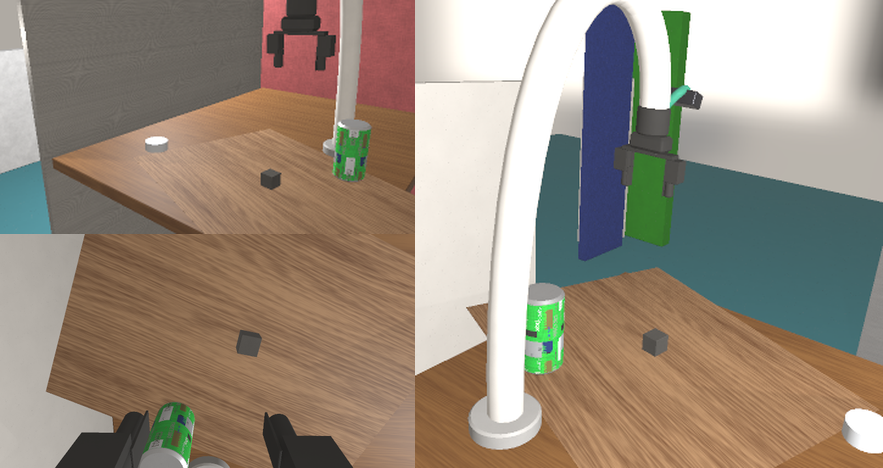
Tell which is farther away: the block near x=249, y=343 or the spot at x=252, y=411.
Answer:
spot at x=252, y=411
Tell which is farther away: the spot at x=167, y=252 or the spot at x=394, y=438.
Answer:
spot at x=394, y=438
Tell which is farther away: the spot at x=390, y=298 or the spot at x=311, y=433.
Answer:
spot at x=311, y=433
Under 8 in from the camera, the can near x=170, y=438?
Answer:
No
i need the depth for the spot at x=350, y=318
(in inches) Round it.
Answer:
15
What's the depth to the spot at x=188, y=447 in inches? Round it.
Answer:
14
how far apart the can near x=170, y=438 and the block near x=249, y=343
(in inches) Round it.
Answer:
7
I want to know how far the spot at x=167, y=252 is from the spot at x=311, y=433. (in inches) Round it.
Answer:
15
